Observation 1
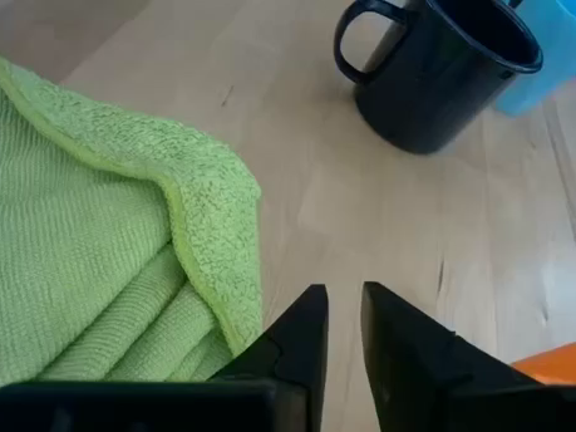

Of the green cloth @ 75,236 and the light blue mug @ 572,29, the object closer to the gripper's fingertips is the green cloth.
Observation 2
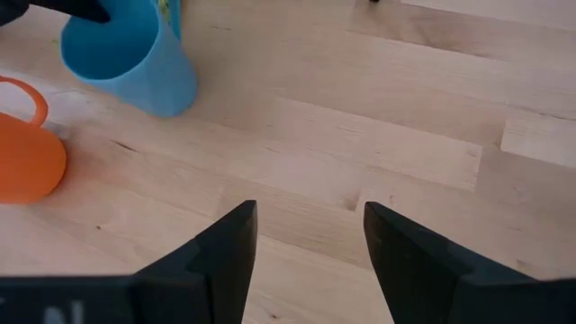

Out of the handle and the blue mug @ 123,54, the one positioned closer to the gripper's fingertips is the blue mug.
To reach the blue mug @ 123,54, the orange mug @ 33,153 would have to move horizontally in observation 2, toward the right.
